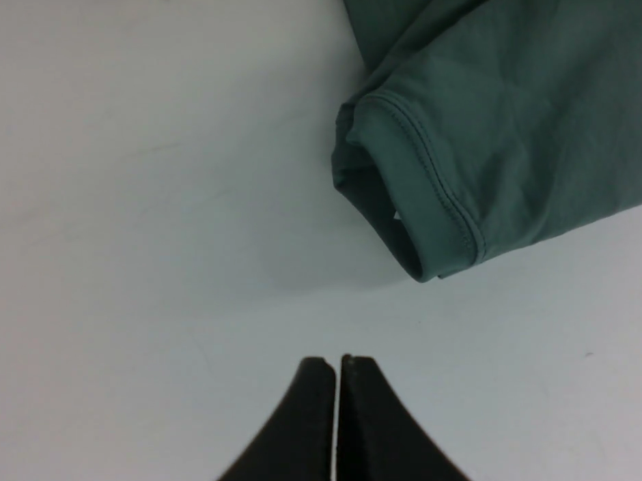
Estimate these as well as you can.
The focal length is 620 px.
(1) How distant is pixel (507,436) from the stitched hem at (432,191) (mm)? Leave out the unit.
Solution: 144
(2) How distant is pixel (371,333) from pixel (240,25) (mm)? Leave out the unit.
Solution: 163
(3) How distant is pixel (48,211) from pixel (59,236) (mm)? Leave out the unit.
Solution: 13
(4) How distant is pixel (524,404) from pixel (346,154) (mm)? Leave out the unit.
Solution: 160
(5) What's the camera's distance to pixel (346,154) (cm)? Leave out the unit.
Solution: 27.6
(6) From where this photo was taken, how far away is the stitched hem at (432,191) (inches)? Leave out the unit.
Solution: 10.1
